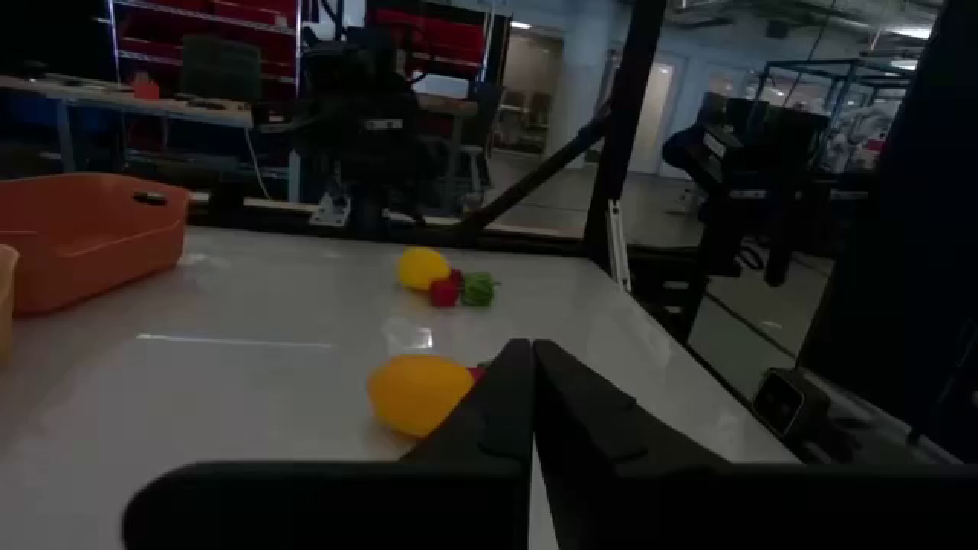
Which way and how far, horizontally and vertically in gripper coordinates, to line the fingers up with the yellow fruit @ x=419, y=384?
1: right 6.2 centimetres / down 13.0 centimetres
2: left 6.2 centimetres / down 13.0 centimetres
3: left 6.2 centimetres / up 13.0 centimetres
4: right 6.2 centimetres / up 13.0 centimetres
2: left 6.2 centimetres / down 13.0 centimetres
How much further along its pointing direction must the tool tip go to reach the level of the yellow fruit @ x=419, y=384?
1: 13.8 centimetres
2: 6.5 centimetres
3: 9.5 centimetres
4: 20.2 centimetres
4: 20.2 centimetres
